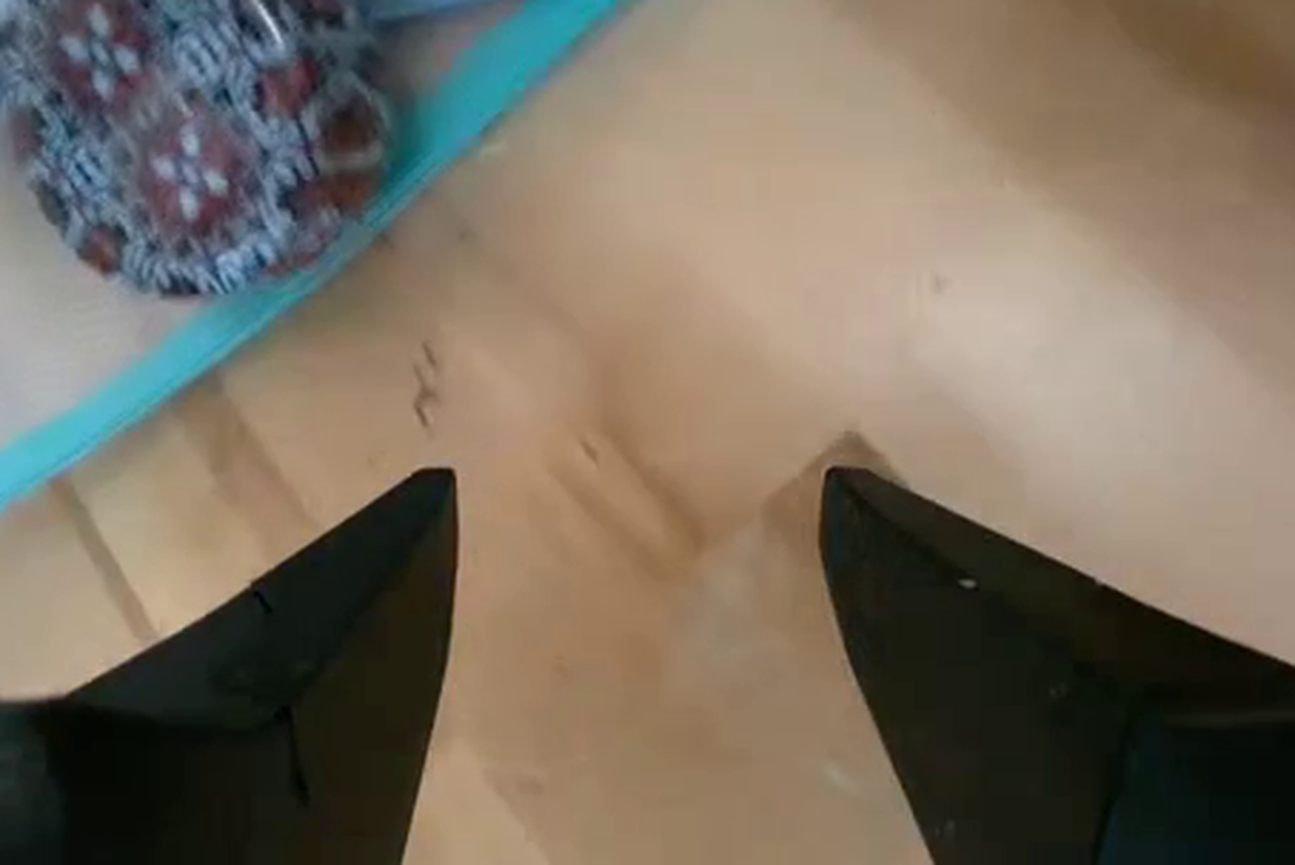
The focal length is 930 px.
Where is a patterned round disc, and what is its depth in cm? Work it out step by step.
Position in the image: (201, 104)
Edge pixels: (12, 105), (386, 105)
Size in pixels = 386 − 12 = 374 px
Physical size ≈ 6.4 cm
Depth = focal length × physical size / size in pixels = 930 × 6.4 / 374 = 15.9 cm
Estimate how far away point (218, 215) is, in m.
0.15
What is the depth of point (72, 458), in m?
0.20
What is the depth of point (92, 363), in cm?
20.5
